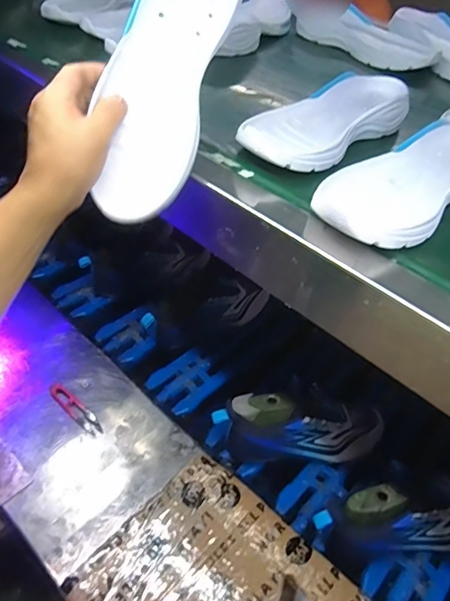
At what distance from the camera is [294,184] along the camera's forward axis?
1.478 ft

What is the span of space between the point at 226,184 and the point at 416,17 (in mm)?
574

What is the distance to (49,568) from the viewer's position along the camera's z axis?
523mm

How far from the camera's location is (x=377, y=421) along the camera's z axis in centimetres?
70.6

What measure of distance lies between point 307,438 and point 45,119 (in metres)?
0.52

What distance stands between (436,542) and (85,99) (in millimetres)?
660

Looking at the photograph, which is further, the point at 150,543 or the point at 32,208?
the point at 150,543

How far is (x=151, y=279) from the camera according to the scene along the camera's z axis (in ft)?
2.94

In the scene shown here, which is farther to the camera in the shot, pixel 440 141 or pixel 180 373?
pixel 180 373

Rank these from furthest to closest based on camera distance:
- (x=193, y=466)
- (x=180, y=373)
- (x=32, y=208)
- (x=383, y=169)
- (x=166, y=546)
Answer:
(x=180, y=373) → (x=193, y=466) → (x=166, y=546) → (x=383, y=169) → (x=32, y=208)

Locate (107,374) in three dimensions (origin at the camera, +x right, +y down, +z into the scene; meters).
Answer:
(-0.186, 0.117, 0.718)

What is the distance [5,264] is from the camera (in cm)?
36.5

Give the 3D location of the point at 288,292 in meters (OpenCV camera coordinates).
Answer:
(0.060, -0.007, 0.424)

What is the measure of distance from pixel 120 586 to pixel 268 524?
187mm

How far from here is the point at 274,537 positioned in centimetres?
56.0

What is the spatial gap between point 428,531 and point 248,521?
0.23m

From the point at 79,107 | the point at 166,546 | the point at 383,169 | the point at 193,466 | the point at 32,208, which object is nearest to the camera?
the point at 32,208

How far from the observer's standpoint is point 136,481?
0.60m

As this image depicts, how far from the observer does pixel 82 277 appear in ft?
2.96

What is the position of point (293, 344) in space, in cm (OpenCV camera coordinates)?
(12.4, 8.0, 82.4)

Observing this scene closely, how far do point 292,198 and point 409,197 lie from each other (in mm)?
106

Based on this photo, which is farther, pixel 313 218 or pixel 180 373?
pixel 180 373

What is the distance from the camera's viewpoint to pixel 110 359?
74.2 centimetres
